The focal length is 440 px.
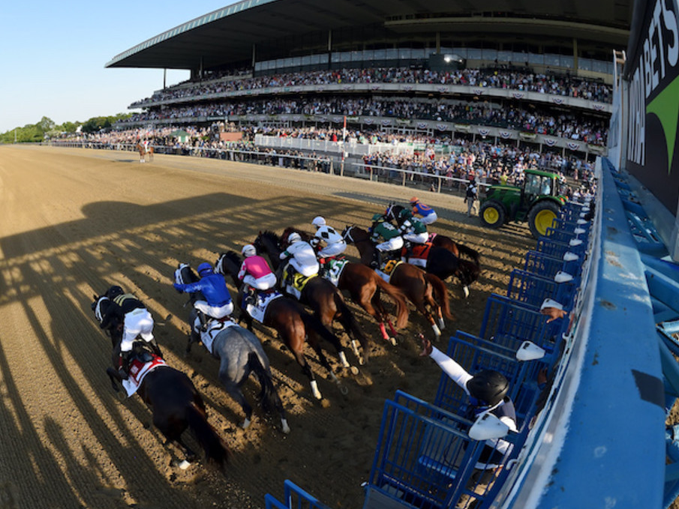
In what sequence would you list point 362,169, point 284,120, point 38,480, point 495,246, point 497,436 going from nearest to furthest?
1. point 497,436
2. point 38,480
3. point 495,246
4. point 362,169
5. point 284,120

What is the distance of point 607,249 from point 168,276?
8.40m

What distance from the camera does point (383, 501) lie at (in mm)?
3483

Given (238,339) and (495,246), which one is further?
(495,246)

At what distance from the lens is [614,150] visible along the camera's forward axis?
9.25m

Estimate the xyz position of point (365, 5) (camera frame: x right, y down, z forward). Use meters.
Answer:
(1.92, -19.51, 34.33)

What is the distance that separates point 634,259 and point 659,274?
10.8 inches

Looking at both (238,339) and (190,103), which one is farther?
(190,103)

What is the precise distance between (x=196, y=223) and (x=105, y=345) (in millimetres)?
6834

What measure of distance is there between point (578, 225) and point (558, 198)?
364cm

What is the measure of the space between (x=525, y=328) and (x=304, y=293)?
302cm

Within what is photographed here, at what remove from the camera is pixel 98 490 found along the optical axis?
4265 mm

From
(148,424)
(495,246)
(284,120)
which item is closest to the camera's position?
(148,424)

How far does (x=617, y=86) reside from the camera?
7542 mm

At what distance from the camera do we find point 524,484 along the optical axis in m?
1.35

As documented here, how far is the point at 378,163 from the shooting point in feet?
72.1

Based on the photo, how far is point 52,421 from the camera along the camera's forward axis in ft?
16.9

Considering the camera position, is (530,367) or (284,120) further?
(284,120)

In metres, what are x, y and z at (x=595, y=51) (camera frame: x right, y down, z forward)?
(18.31, -14.72, 33.30)

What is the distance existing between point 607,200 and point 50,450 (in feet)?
21.3

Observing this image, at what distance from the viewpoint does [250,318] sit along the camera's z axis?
677 cm

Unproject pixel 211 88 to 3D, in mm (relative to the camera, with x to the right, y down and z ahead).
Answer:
(-16980, -21995, 56443)

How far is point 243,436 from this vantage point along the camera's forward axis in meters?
5.05
